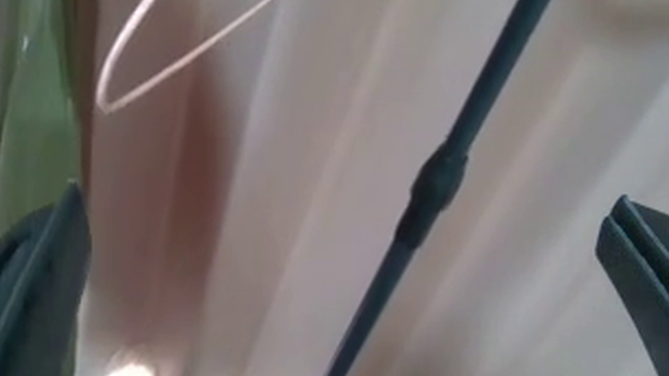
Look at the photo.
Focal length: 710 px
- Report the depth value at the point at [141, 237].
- Roughly 40 in.
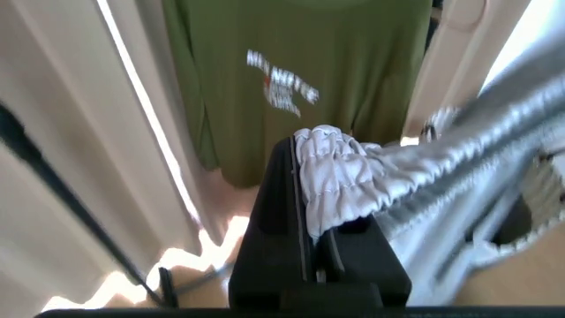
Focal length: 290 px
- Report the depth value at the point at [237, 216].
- Roughly 43 in.
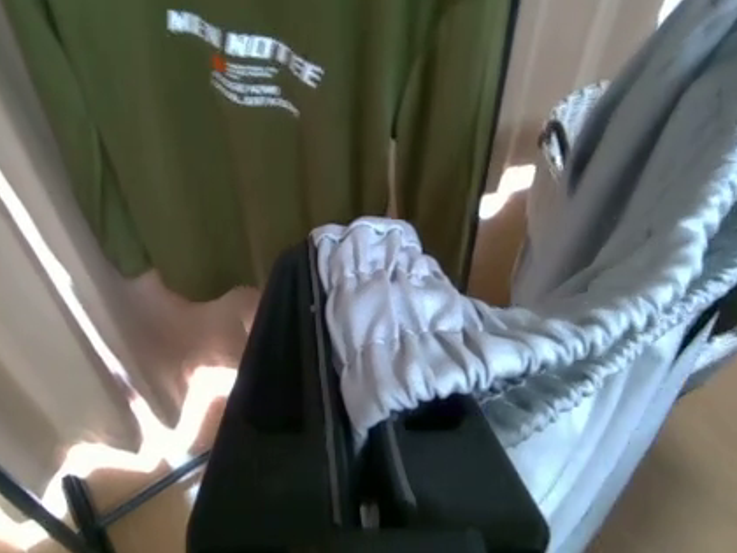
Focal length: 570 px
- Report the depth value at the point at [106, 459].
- Roughly 40 in.
